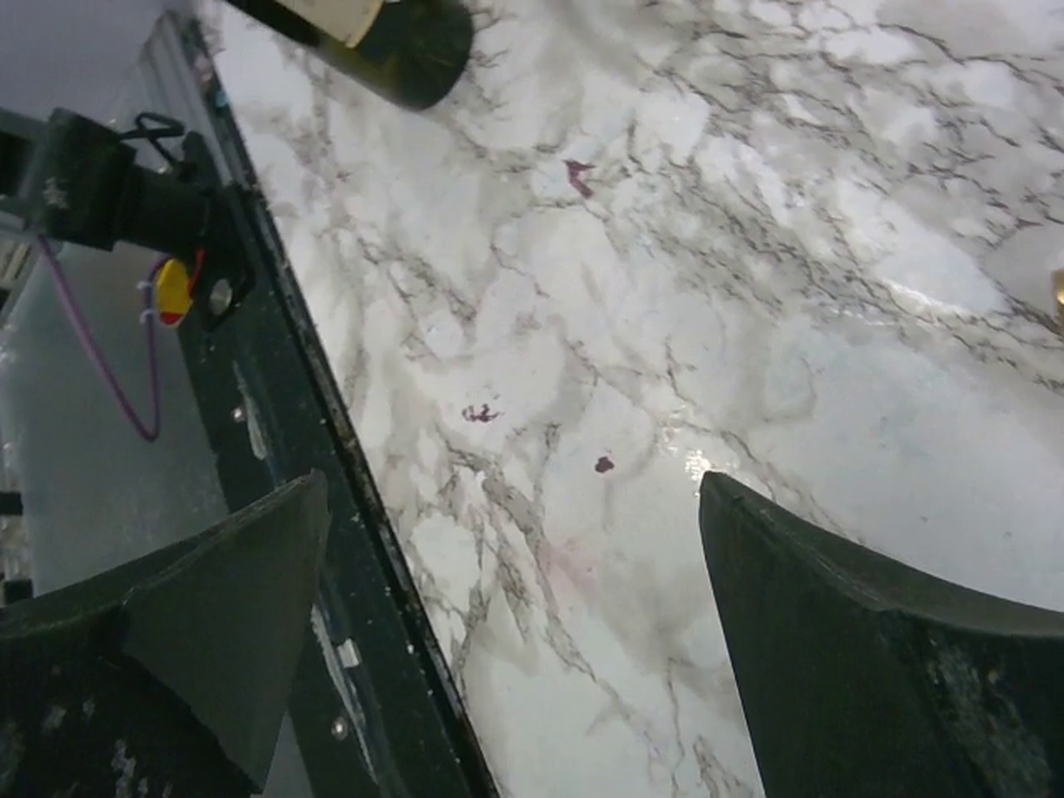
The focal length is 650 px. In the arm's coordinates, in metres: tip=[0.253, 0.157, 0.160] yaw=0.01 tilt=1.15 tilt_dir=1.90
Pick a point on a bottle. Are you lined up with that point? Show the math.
Bottle: pixel (404, 49)
Spot straight below the gripper: (733, 500)
Offset right in the image: about -0.155 m
Offset up in the image: about 0.258 m
Image right, in the arm's axes = (cos(yaw), sin(yaw)) = (cos(0.01), sin(0.01)) = (1.000, 0.010)
Image up, in the arm's axes = (-sin(yaw), cos(yaw)) = (-0.010, 1.000)
Move = offset right * image right + offset up * image up = -0.155 * (1.000, 0.010) + 0.258 * (-0.010, 1.000) = (-0.158, 0.256) m
Target = tip + move = (0.253, 0.157) + (-0.158, 0.256) = (0.095, 0.413) m
Distance to move = sqrt((-0.158)^2 + 0.256^2) = 0.301 m
Lined up (within 0.02 m)? 0.301 >= 0.02, so no
